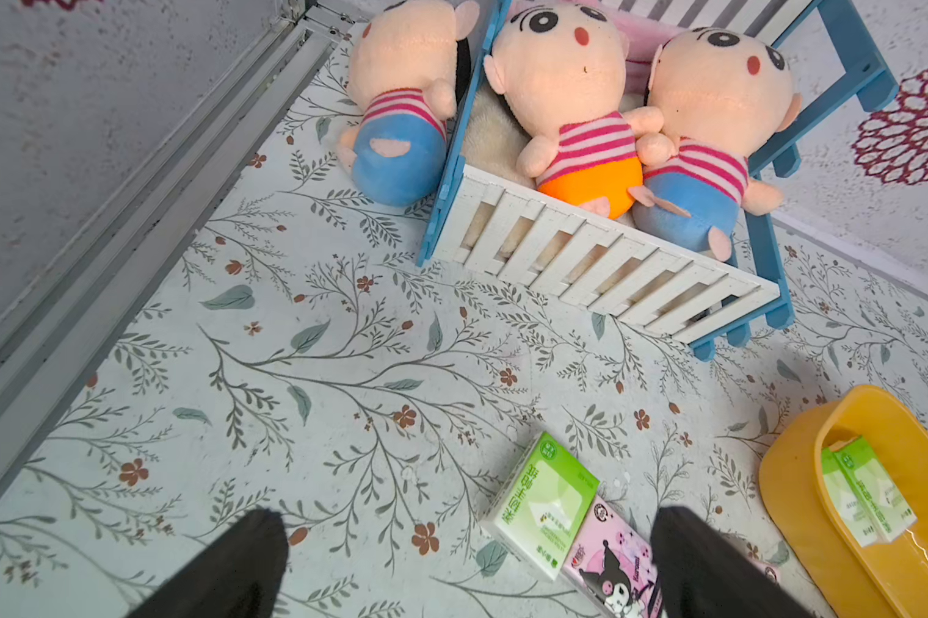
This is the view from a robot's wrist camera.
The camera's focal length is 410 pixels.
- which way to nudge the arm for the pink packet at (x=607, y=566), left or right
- Right.
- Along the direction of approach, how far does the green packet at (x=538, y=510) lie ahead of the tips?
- 121 mm.
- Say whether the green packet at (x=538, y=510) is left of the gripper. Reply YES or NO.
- NO.
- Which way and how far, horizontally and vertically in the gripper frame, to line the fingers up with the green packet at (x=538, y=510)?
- 39 mm right; 153 mm down.
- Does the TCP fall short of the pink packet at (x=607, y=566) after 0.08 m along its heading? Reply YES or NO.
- YES.
